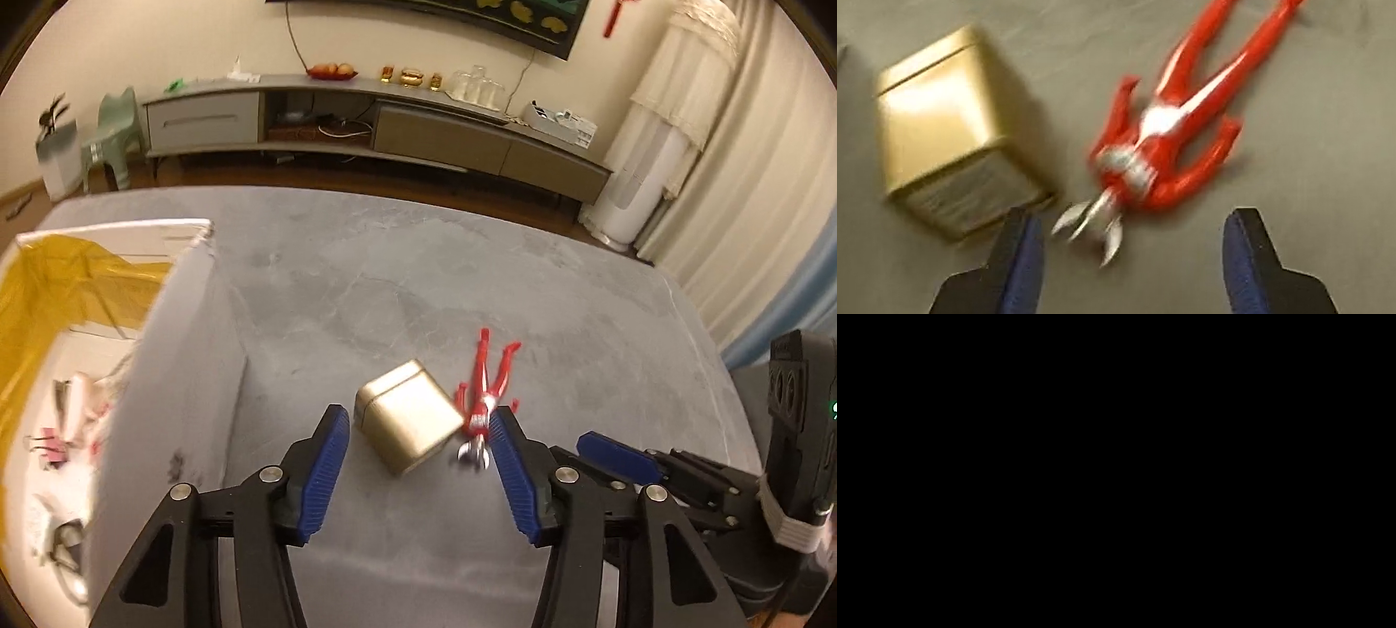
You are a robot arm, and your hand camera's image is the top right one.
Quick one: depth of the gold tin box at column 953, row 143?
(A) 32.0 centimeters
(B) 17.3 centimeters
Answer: B
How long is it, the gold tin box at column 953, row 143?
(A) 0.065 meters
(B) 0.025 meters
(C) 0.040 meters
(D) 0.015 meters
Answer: A
